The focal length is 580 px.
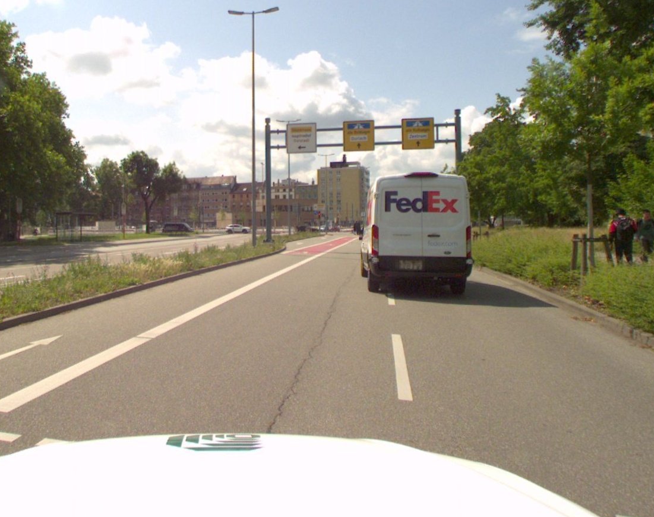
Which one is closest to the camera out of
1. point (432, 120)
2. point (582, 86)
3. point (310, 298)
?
point (310, 298)

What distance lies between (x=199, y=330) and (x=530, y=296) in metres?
7.65

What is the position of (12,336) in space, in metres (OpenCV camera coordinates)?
(-3.95, 0.99, 6.65)

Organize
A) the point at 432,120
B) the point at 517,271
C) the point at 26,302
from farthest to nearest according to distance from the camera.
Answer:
the point at 432,120 → the point at 517,271 → the point at 26,302

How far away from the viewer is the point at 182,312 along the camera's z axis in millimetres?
8928

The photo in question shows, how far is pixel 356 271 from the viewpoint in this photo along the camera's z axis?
60.3 feet

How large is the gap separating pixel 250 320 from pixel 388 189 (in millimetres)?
4828

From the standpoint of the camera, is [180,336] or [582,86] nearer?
[180,336]

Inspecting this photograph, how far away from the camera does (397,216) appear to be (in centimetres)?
1215

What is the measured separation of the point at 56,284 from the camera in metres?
10.1

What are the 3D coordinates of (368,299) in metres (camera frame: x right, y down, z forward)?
(0.66, 0.76, 11.64)

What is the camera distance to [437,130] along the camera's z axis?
34.0 meters

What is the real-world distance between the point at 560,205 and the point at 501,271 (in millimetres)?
39316

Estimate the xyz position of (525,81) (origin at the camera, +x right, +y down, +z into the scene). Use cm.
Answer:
(404, -376, 1320)

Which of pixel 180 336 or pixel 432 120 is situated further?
pixel 432 120

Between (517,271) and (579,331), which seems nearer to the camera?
(579,331)

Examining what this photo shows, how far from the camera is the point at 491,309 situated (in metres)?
10.7

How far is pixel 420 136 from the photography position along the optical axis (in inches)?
1336

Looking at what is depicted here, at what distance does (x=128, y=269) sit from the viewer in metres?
12.6

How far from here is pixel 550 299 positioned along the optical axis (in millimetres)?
12490

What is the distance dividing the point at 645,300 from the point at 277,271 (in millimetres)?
10434

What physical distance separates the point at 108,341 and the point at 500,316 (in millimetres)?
6227

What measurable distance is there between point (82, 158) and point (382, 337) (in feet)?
185
